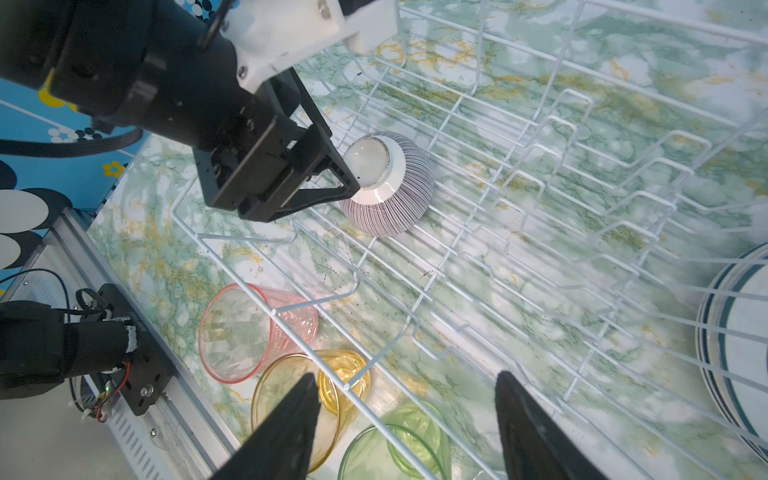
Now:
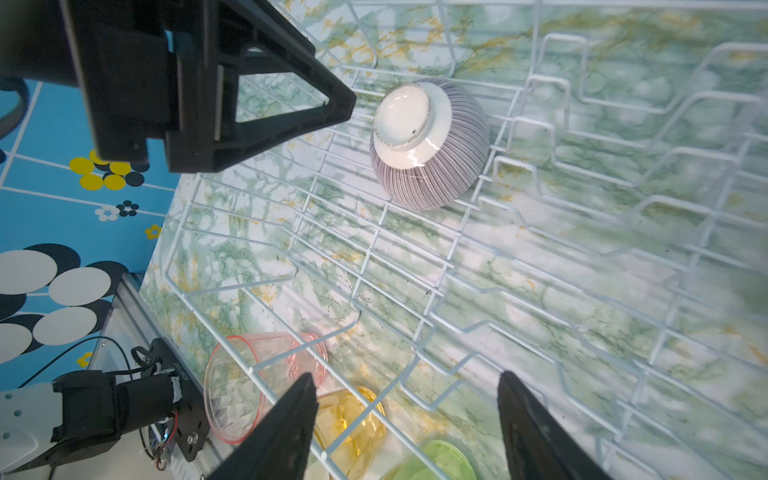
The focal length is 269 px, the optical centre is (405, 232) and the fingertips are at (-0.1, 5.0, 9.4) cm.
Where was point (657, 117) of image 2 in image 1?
[622, 169]
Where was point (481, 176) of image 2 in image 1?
[489, 185]
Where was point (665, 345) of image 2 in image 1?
[604, 334]
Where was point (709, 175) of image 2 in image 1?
[649, 219]
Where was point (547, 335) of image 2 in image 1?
[520, 319]
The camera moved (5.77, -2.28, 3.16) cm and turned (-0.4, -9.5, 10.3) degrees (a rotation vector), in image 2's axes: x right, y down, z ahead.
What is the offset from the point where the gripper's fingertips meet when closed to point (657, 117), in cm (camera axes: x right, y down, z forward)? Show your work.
Same point in image 1: (622, 169)
Lens distortion: small
Corrected for the turn = (622, 169) rotated by (0.4, 9.5, -10.3) degrees = (689, 108)
Parallax in x = 689 - 657 = 32 px
Pixels from centre = 689 - 405 = 284 px
Depth = (focal length * move right - pixels from centre * move ahead) / parallax = (269 * 5.77 - 284 * 3.16) / 32 = (1552.13 - 897.44) / 32 = 654.69 / 32 = 20.5 cm
Right of the camera ≈ 19.2 cm
Down from the camera ≈ -8.3 cm
Offset = (right, down, depth) - fingertips = (19.2, -8.3, 20.5) - (-0.1, 5.0, 9.4) = (19.3, -13.3, 11.1) cm
Would closing now pinch that exact spot? no
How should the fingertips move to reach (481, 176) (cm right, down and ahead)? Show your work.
Same point in image 1: (489, 185)
Lens distortion: small
Corrected for the turn = (489, 185) rotated by (0.4, 9.5, -10.3) degrees = (530, 160)
Parallax in x = 530 - 481 = 49 px
Pixels from centre = 530 - 405 = 125 px
Depth = (focal length * move right - pixels from centre * move ahead) / parallax = (269 * 5.77 - 125 * 3.16) / 49 = (1552.13 - 395) / 49 = 1157.13 / 49 = 23.6 cm
Right of the camera ≈ 6.6 cm
Down from the camera ≈ -4.6 cm
Offset = (right, down, depth) - fingertips = (6.6, -4.6, 23.6) - (-0.1, 5.0, 9.4) = (6.7, -9.6, 14.2) cm
Would closing now pinch that exact spot? no
